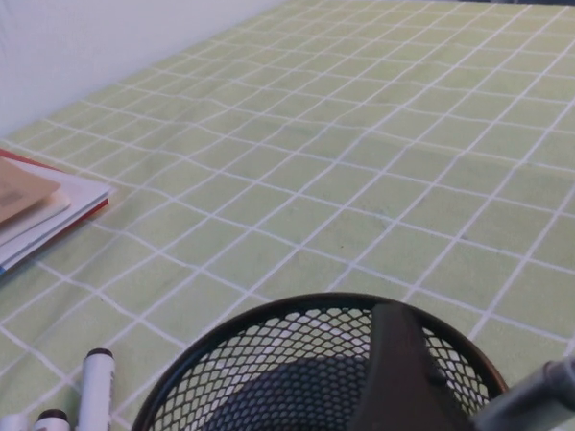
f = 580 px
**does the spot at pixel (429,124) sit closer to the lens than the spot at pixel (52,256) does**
No.

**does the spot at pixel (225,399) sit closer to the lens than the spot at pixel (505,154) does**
Yes.

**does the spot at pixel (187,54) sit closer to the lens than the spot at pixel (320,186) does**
No.

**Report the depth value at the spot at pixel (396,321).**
Approximately 0.103m.

